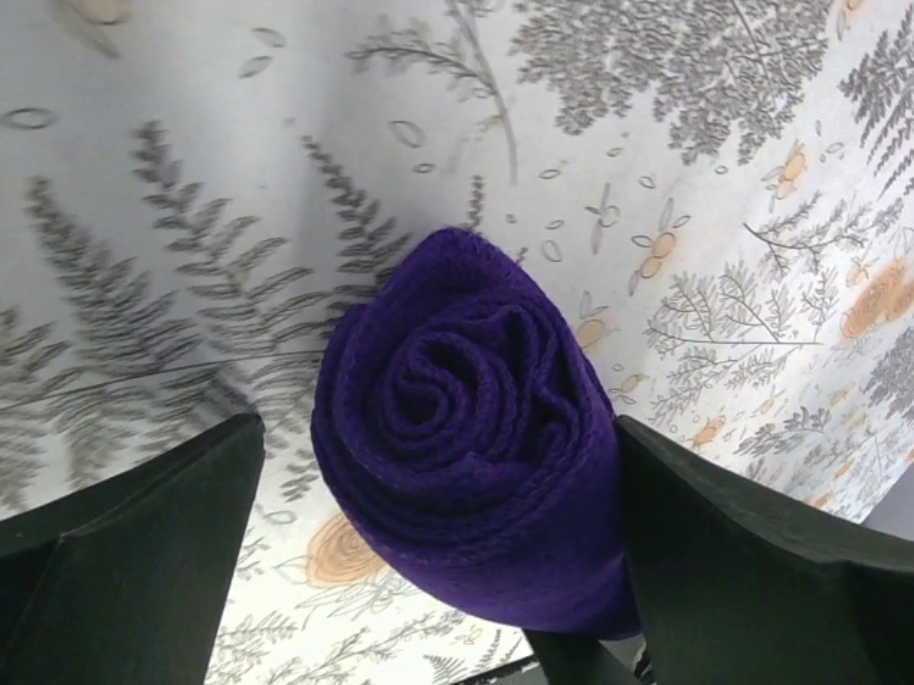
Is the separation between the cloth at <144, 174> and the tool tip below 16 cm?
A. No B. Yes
B
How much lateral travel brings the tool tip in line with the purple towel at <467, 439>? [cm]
Right: 0.8 cm.
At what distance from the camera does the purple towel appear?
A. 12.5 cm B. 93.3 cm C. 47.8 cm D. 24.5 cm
A
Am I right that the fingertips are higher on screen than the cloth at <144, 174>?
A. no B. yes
A
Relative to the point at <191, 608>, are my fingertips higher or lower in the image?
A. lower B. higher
B
